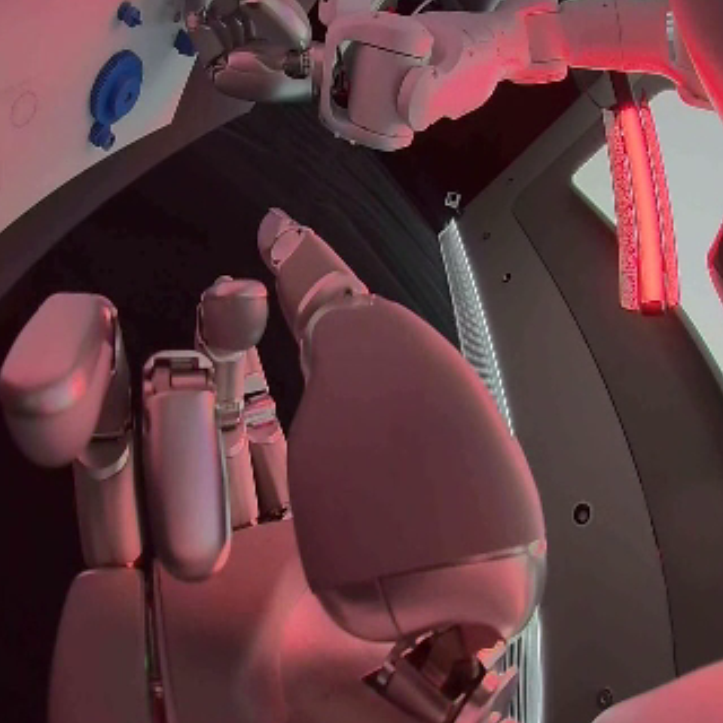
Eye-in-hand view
**What's the length of the vector from the spot at pixel column 516, row 389 to the spot at pixel column 471, row 312, in m? Round it.**
Around 0.7 m

**Estimate the camera's range to the spot at pixel column 471, row 312. I need it in m. Round it.**
Around 2.2 m

**How far away does the spot at pixel column 351, row 161 sit from the point where this was shot, in m? Round it.**
Around 2.2 m

**Tell me the distance between the spot at pixel column 575, row 385 and the spot at pixel column 520, row 421. I need it in m. Round it.**
Around 0.3 m

**What's the depth to the spot at pixel column 288, row 138, in m? Round it.**
Around 1.5 m

**Please determine whether the spot at pixel column 516, row 389 is closer to the camera than the spot at pixel column 575, row 385.**
No

